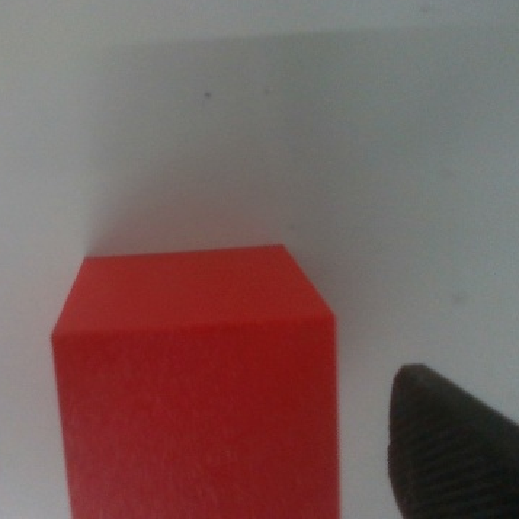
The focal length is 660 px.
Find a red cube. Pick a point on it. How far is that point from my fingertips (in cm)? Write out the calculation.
Where the fingertips would meet: pixel (195, 428), depth ≈ 11.9 cm
Red cube: pixel (195, 375), depth ≈ 11.0 cm
Forward = object depth − fingertip depth = 11.0 − 11.9 = -0.9 cm
Right of the fingertips ≈ 0.0 cm
Down from the fingertips ≈ -1.1 cm
Total distance = √(forward² + right² + down²) = √((-0.9)² + 0.0² + (-1.1)²) = 1.4 cm
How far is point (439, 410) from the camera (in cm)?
9.8
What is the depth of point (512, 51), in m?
0.154
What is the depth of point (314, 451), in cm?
11.5
